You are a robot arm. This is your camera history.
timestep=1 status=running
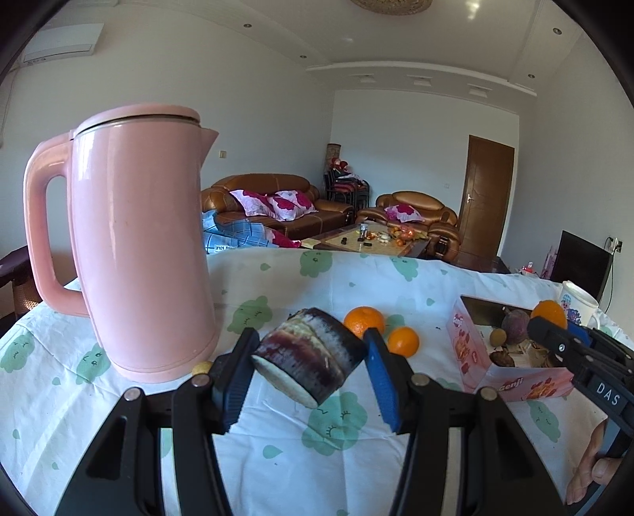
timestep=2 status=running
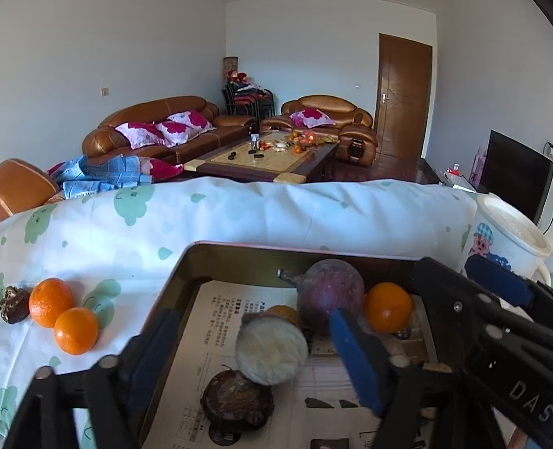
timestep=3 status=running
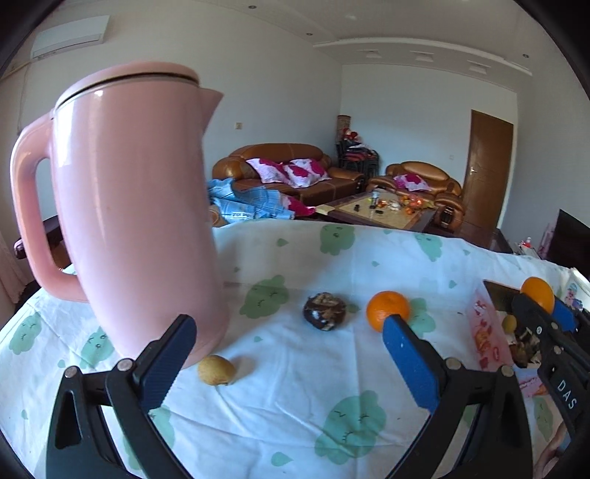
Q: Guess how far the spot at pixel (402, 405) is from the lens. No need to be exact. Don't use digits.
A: thirteen centimetres
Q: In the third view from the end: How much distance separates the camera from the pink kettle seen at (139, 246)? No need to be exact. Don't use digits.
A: fourteen centimetres
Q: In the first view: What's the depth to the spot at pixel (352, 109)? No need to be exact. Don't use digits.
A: three hundred eighty-six centimetres
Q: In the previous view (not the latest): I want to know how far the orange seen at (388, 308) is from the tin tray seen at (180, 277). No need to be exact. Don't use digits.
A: fifteen centimetres
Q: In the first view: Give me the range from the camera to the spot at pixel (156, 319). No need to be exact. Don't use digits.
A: seventeen centimetres
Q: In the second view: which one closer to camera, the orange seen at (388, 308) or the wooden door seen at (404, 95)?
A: the orange
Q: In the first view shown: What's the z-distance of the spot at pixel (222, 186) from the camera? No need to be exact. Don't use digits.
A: two hundred forty-three centimetres
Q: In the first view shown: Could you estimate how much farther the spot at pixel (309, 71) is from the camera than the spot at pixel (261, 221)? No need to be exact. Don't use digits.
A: one hundred one centimetres
